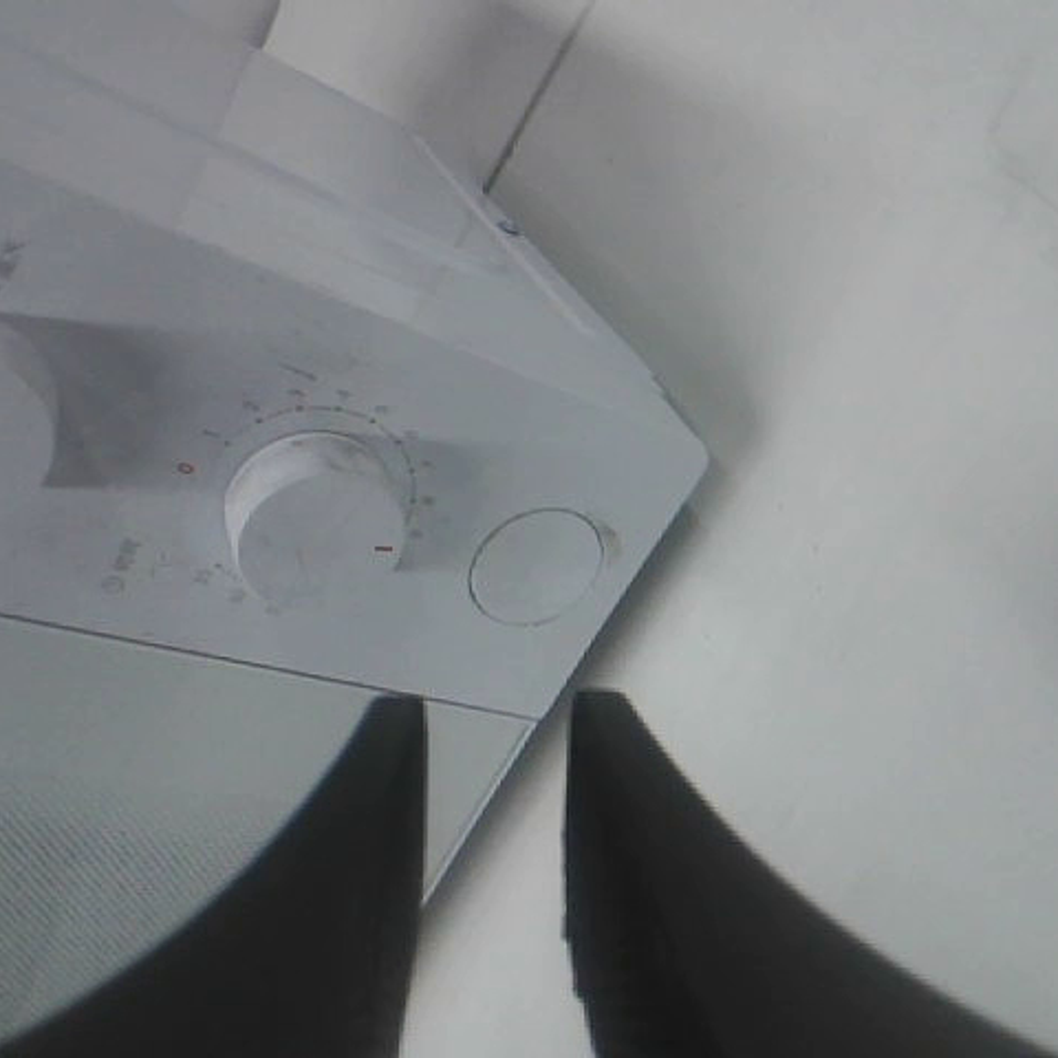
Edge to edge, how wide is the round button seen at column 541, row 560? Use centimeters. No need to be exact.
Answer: About 3 centimeters across.
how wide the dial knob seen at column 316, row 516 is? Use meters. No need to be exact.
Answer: Maybe 0.04 meters.
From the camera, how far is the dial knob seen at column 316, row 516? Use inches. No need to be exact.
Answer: That's 9 inches.
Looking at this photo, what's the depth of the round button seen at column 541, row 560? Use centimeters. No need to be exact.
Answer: 27 centimeters, roughly.
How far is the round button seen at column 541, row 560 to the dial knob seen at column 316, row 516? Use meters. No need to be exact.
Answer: My estimate is 0.07 meters.
